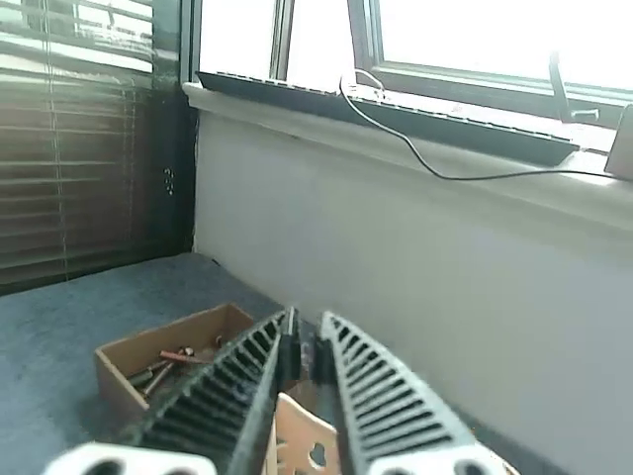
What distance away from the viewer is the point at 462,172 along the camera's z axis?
1.296 ft

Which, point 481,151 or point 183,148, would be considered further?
point 183,148

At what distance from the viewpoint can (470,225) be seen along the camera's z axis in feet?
1.394

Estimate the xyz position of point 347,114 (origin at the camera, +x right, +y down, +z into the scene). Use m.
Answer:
(0.020, -0.126, 0.453)

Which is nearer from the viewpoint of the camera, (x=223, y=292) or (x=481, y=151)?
(x=481, y=151)

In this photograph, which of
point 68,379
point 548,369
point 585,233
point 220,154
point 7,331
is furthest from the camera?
point 220,154

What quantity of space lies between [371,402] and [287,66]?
75.0 centimetres

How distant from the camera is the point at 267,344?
0.112 m

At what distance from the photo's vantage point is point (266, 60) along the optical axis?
75.4 centimetres

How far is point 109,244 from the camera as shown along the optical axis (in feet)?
2.205

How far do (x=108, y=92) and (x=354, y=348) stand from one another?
0.613 metres

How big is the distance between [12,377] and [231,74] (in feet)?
1.338

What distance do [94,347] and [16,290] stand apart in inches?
7.21

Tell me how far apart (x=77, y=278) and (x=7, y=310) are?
0.338ft

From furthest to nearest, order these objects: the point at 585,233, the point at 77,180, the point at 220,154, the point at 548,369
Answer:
the point at 220,154
the point at 77,180
the point at 548,369
the point at 585,233

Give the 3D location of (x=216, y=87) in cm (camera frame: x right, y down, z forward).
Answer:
(-14.4, -19.5, 57.9)

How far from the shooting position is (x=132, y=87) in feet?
2.019

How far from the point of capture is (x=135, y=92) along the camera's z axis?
2.038 feet

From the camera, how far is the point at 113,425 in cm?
40.4

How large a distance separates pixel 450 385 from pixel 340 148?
287mm

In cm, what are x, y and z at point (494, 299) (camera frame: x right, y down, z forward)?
(15.7, 5.8, 42.4)

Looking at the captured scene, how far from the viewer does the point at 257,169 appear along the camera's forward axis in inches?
24.54

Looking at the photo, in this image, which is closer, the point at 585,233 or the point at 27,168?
the point at 585,233
